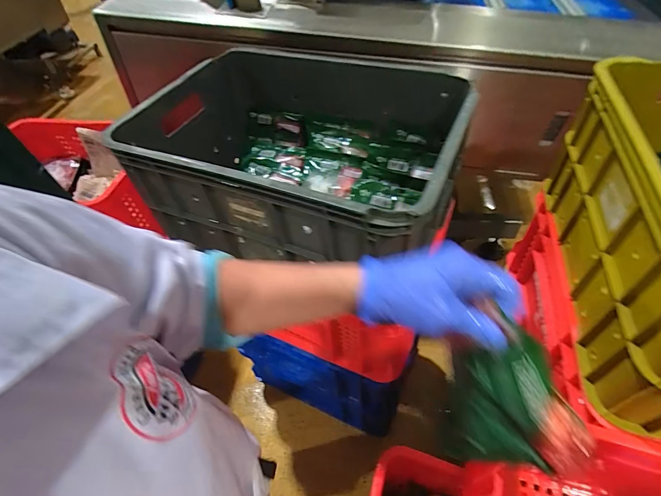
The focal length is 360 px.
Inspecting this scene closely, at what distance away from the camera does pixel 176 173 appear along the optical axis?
51.3 cm

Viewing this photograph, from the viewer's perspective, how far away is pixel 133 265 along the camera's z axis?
263 mm

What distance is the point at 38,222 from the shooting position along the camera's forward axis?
0.21m

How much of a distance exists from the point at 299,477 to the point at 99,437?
3.656 feet

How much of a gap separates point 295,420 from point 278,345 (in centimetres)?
46.4

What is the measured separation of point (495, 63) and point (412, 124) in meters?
0.31

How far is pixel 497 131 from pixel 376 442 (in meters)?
1.00

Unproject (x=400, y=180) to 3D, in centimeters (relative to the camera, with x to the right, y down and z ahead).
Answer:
(12.2, -11.7, 62.3)

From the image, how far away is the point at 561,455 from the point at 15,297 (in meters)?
0.31

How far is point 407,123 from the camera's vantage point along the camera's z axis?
0.67 meters

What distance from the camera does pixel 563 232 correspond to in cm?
61.3

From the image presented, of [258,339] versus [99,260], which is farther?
[258,339]

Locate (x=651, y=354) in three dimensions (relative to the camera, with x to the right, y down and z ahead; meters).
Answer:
(0.340, 0.112, 0.378)

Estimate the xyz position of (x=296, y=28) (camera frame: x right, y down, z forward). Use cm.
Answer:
(-8.2, -52.5, 85.3)

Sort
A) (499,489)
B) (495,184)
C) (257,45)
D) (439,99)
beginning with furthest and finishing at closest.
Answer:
(495,184)
(257,45)
(439,99)
(499,489)

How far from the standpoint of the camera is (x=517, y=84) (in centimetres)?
82.8

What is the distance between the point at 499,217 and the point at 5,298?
1487mm

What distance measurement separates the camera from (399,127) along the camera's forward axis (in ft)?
2.25

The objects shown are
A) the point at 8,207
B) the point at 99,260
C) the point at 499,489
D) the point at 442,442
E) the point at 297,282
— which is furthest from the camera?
the point at 442,442

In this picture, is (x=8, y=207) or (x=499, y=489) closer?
(x=8, y=207)

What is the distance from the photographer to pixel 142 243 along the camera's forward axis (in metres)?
0.28

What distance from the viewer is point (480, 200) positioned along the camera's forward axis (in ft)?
5.49

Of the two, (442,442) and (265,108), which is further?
(442,442)
